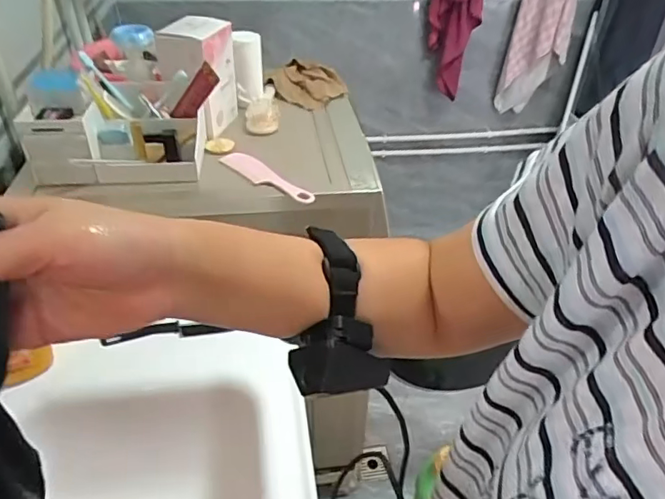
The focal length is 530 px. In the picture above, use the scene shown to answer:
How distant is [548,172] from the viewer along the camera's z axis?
0.901 feet

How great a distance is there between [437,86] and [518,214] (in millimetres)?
1960

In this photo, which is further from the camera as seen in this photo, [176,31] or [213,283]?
[176,31]

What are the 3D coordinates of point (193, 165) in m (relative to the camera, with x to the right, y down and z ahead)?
(-0.219, -0.133, 0.836)

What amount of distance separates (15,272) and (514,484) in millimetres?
238

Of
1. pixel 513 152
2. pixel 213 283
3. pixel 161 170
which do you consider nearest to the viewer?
pixel 213 283

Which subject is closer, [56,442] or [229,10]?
[56,442]

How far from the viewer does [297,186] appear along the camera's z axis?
2.750ft

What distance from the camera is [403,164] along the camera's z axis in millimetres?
2352

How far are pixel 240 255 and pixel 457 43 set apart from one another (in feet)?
6.405

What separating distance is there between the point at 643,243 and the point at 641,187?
0.024m

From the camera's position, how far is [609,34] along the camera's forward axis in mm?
2238

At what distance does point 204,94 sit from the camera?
2.780 feet

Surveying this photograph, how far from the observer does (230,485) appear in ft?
2.433

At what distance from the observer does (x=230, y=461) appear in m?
0.742

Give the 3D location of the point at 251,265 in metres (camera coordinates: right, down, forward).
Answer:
(-0.047, 0.009, 0.306)

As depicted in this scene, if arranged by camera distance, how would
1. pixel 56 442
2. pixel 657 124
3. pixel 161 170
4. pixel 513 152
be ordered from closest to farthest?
pixel 657 124 < pixel 56 442 < pixel 161 170 < pixel 513 152

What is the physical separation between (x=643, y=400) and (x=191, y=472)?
67.0 centimetres

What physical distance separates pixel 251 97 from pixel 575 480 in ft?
3.258

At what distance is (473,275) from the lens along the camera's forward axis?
376 millimetres

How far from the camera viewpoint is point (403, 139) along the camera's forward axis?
228.5cm

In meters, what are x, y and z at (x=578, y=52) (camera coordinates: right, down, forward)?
(1.053, -0.841, 2.232)

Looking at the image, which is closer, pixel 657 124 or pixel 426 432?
pixel 657 124
